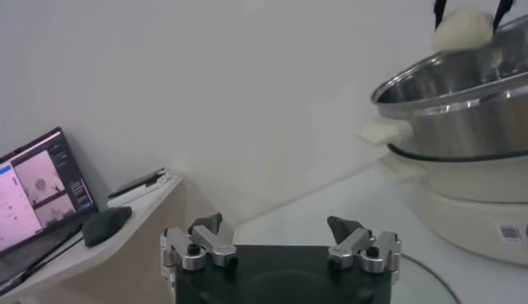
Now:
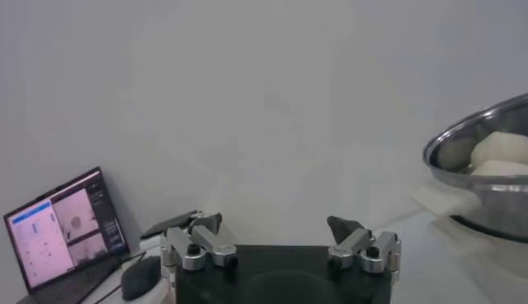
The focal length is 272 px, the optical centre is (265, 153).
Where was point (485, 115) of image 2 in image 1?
[433, 60]
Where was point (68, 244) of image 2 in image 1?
[34, 206]
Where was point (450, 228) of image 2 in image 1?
[392, 161]
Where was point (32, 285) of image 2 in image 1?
[1, 249]
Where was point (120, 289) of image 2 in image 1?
[83, 239]
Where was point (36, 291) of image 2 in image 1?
[5, 254]
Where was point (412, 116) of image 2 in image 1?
[372, 67]
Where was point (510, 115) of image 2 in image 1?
[453, 60]
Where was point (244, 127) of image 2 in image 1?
[208, 82]
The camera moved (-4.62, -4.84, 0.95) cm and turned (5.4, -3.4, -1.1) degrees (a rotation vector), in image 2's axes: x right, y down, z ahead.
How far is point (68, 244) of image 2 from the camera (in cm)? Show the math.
Match in image 1: (34, 206)
Lens distortion: small
With the camera's turn undone = (34, 206) rotated by (-5.4, 3.4, 1.1) degrees = (55, 226)
Shift in y = 226 - 244 = -18 px
Pixels from centre = 226 - 153 = 73 px
Depth = (focal length * move down - pixels from centre * move ahead) / shift = (272 * (-4.84) - 73 * 0.95) / (-18) = (-1316.48 - 69.35) / (-18) = -1385.83 / (-18) = 77.0 cm
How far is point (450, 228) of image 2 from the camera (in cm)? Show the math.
Match in image 1: (392, 161)
Lens distortion: small
With the camera's turn undone = (392, 161) rotated by (-5.4, 3.4, 1.1) degrees = (413, 190)
Shift in y = 190 - 228 = -38 px
Pixels from centre = 190 - 153 = 37 px
Depth = (focal length * move down - pixels from centre * move ahead) / shift = (272 * (-4.84) - 37 * 0.95) / (-38) = (-1316.48 - 35.15) / (-38) = -1351.63 / (-38) = 35.6 cm
